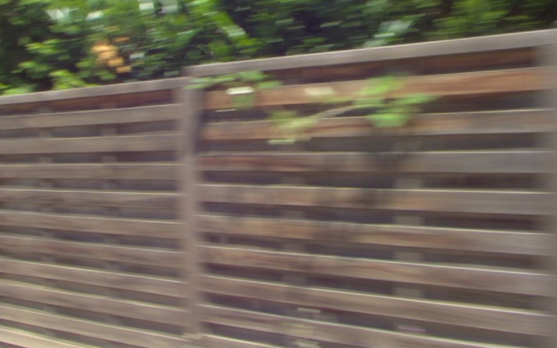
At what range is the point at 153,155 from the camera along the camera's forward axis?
3.66 m

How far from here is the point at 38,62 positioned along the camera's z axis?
14.9 ft

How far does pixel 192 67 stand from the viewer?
4185mm

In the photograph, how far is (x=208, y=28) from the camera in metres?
4.15

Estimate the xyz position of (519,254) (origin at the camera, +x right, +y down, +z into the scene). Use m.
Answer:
(0.97, 0.31, 2.77)

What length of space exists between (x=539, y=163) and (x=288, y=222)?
1.14 metres

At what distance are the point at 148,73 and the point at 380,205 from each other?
1.94 metres

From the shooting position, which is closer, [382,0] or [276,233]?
[276,233]

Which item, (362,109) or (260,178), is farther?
(260,178)

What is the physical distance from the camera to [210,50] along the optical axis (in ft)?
14.5

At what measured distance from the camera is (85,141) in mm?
3891

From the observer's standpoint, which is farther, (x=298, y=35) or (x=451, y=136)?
(x=298, y=35)

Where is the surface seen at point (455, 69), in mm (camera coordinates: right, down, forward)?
(741, -424, 2872)

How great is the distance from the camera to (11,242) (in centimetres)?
427

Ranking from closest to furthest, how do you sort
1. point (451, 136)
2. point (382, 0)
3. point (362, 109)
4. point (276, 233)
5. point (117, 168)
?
point (451, 136), point (362, 109), point (276, 233), point (117, 168), point (382, 0)

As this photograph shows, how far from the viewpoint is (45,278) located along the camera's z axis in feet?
13.5

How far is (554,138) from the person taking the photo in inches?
105

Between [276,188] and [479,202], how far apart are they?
953 mm

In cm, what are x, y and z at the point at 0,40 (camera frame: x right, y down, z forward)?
(-207, -96, 466)

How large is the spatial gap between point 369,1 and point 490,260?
179 cm

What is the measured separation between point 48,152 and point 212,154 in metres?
1.30

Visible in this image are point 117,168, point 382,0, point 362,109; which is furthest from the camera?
point 382,0

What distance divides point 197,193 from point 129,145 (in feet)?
1.77
